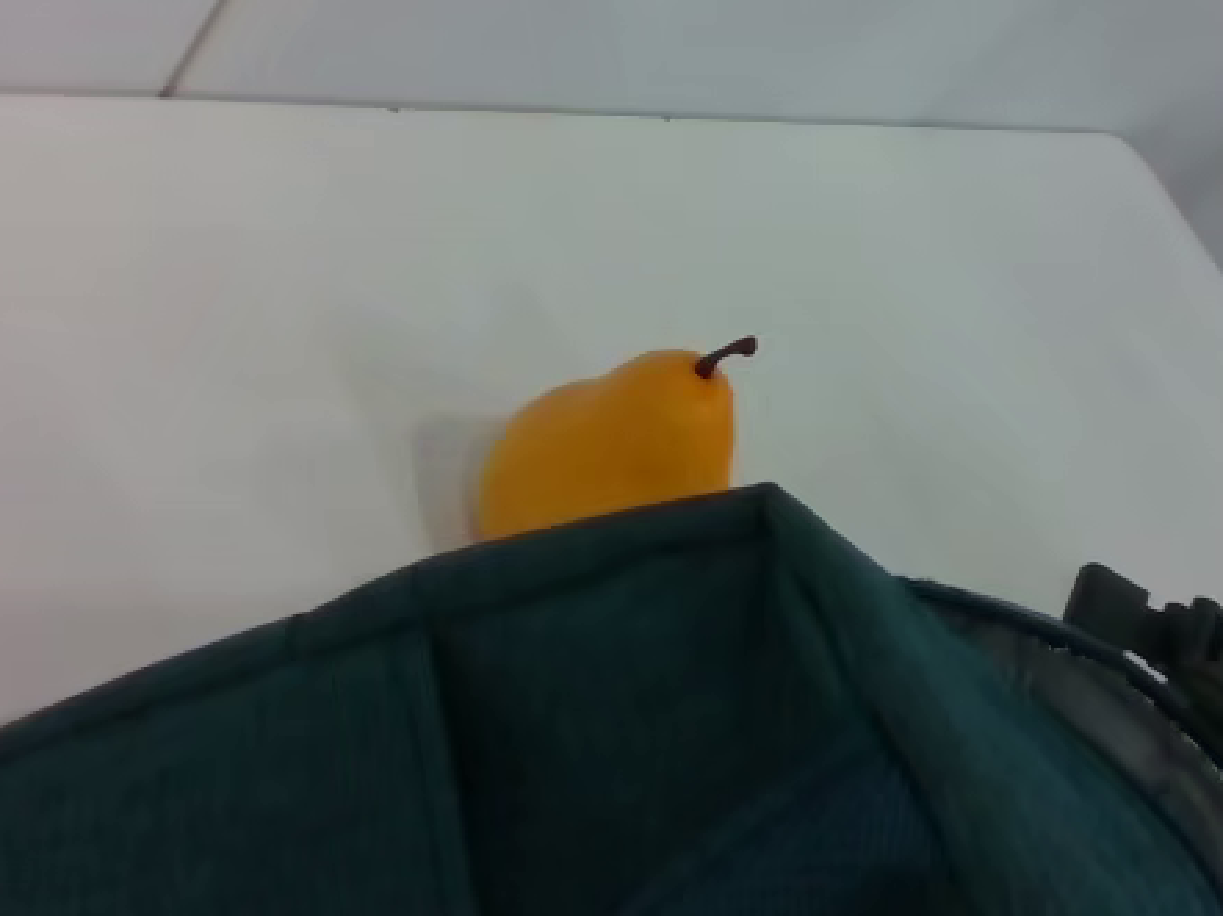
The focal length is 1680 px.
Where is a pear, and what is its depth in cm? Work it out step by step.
Pixel: (604, 446)
Edges: (481, 465), (730, 413)
Size in the image = sqrt((730 - 481)**2 + (465 - 413)**2) = 254 px
Actual size ~ 7.1 cm
Depth = focal length * actual size / size in the image = 1680 * 7.1 / 254 = 47.0 cm
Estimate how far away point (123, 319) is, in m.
0.43
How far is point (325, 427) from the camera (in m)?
0.46
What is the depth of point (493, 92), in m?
0.56
